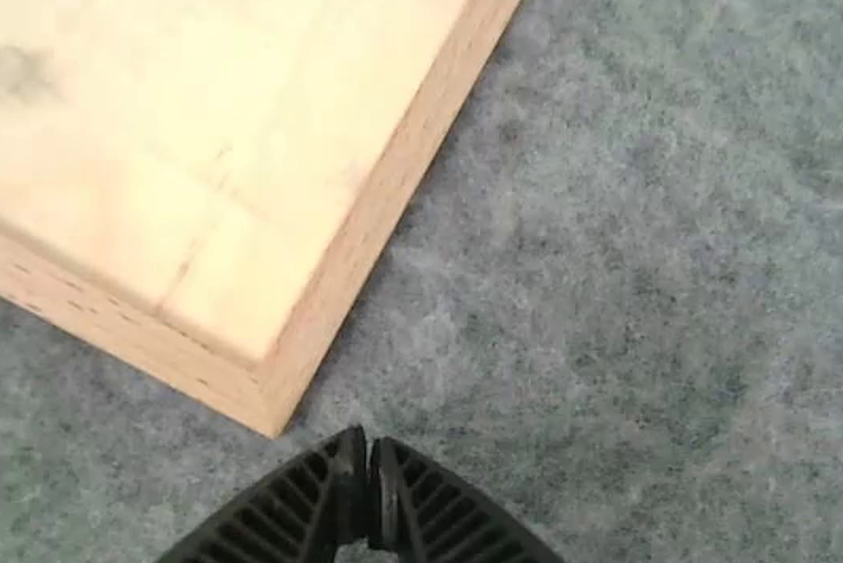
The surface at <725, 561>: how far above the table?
About 0.0 centimeters
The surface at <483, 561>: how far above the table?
About 5.0 centimeters
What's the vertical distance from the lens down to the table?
About 14.4 centimeters
